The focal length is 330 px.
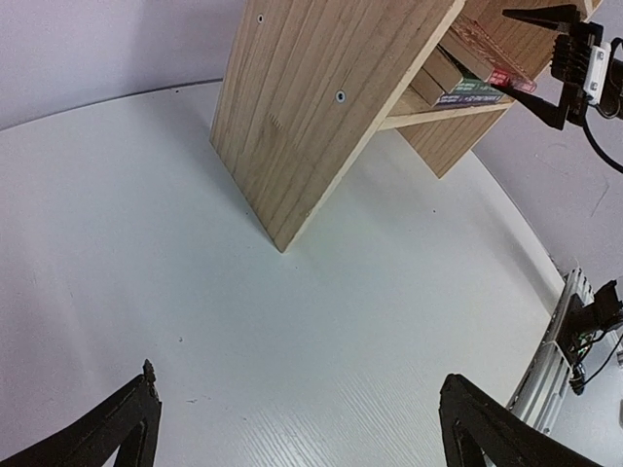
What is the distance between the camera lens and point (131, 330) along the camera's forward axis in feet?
0.942

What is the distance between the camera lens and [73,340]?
25.7cm

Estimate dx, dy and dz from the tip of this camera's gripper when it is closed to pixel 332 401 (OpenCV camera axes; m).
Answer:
(0.032, 0.132, 0.228)

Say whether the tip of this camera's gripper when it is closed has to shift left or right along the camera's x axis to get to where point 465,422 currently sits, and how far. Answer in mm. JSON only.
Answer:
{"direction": "right", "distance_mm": 46}

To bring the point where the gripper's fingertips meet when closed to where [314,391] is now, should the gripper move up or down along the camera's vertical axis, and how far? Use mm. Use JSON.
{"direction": "down", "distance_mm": 120}

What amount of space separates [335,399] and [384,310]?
5.28 inches

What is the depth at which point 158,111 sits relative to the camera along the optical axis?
44.5 cm

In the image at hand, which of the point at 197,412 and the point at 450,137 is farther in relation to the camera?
the point at 450,137

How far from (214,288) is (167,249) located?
0.224 feet

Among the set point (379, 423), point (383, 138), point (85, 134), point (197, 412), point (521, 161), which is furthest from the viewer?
point (521, 161)

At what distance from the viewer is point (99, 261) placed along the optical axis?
1.012ft

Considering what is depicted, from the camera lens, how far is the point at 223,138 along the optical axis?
0.416m

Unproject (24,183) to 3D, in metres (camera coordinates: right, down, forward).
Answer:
(-0.345, -0.056, 0.310)

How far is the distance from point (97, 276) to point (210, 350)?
0.142 metres

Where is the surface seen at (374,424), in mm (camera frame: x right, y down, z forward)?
(80, 219, 321)

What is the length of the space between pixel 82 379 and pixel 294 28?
0.373 metres

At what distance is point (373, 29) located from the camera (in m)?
0.197

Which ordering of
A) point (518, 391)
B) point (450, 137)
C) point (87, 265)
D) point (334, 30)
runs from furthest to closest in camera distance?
1. point (450, 137)
2. point (518, 391)
3. point (87, 265)
4. point (334, 30)

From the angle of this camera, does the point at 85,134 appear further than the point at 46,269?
Yes

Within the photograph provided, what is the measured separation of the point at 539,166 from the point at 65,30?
3.155 ft

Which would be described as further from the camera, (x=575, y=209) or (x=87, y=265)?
(x=575, y=209)

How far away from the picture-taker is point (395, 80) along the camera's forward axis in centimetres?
20.2

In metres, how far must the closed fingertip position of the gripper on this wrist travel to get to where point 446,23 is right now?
0.211

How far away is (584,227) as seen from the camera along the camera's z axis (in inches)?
23.99

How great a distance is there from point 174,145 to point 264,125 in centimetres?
16.0

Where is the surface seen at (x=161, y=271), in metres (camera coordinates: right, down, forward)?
(-0.151, 0.047, 0.330)

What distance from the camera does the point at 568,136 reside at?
22.66 inches
